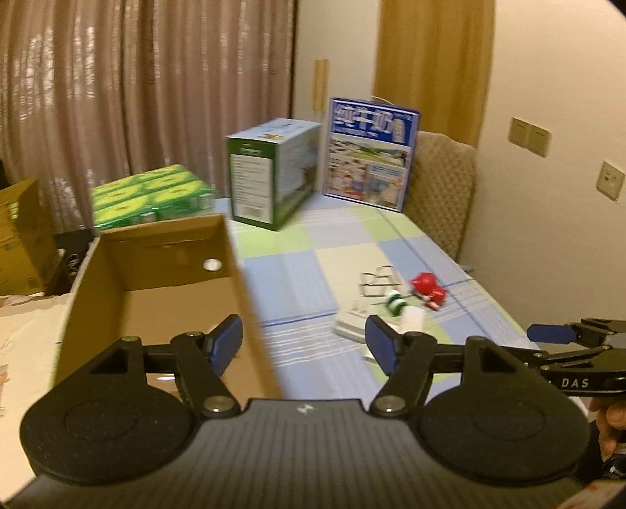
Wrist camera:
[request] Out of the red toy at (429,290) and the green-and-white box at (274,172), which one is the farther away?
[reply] the green-and-white box
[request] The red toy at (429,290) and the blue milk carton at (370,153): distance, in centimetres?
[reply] 40.5 cm
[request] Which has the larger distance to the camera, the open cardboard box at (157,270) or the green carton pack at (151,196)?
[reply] the green carton pack
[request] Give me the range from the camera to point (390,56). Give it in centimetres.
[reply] 68.5 cm
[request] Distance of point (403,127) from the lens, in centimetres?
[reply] 65.4 cm
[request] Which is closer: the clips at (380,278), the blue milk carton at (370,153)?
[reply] the clips
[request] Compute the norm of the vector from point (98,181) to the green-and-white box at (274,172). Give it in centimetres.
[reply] 134.8 cm
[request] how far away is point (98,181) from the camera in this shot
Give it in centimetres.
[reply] 132.1 cm
